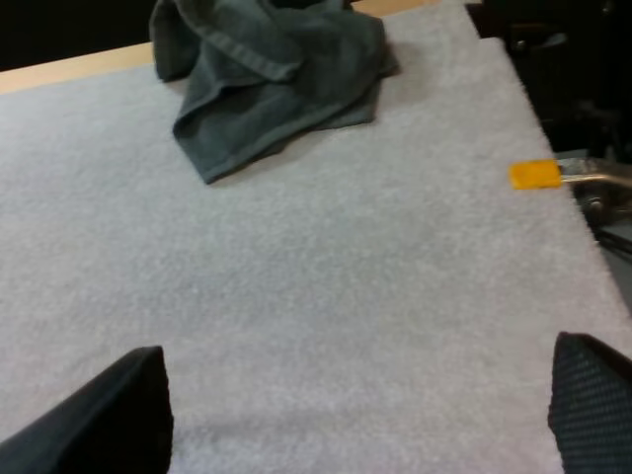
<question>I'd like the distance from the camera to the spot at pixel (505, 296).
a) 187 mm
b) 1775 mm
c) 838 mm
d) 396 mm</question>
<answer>d</answer>
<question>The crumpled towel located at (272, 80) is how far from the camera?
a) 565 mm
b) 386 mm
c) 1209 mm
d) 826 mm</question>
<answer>a</answer>
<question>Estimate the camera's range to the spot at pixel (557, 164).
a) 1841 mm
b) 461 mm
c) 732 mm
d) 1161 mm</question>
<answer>b</answer>
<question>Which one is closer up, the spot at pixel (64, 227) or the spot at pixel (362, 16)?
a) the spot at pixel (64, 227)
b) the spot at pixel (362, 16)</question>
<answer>a</answer>
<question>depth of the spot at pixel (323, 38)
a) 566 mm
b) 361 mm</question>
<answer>a</answer>
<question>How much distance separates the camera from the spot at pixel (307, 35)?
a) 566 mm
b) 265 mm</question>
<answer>a</answer>
